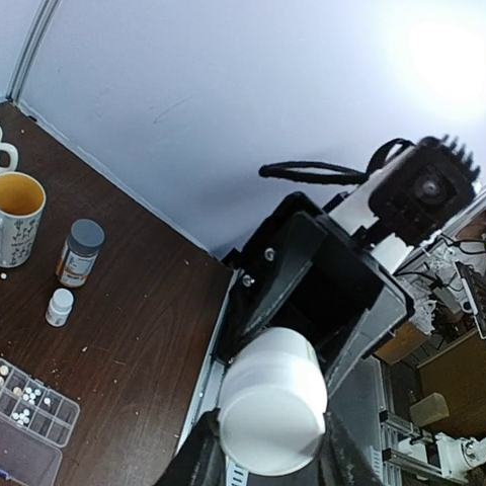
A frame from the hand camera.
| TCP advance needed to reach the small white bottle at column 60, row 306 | 26 cm. |
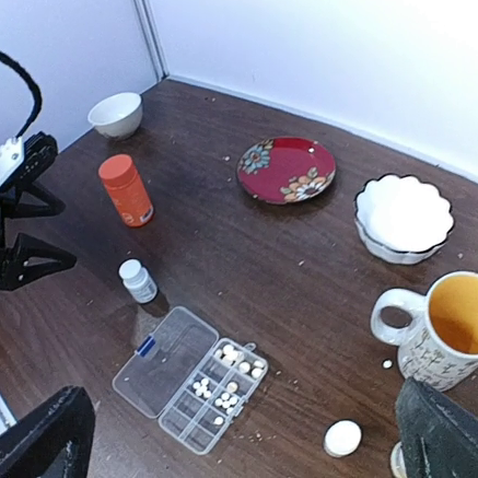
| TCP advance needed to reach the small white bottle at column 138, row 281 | 31 cm. |
